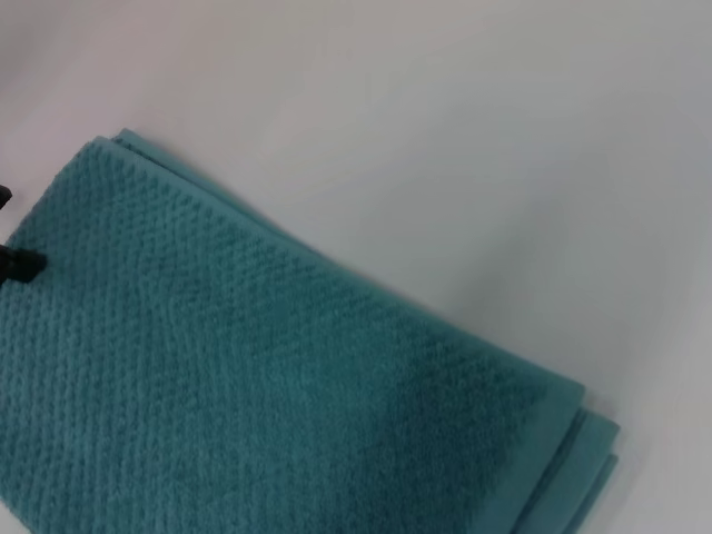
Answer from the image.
direct distance the towel at (279, 379)–the point at (265, 461) (m): 0.037
the towel at (279, 379) depth estimate (m): 0.323
spatial distance the point at (160, 330) to the point at (277, 208) (m): 0.083
sensor-to-point at (435, 62) distance (m): 0.350
sensor-to-point at (357, 375) distance (m): 0.318
